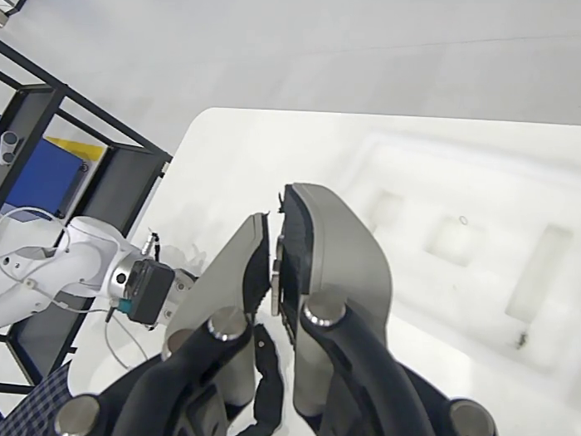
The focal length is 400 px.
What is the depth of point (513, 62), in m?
1.132
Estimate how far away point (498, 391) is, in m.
0.370
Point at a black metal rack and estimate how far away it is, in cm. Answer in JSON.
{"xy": [125, 175], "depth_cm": 127.3}
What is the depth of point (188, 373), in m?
0.076
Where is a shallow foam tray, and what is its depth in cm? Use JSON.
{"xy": [505, 255], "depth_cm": 39.2}
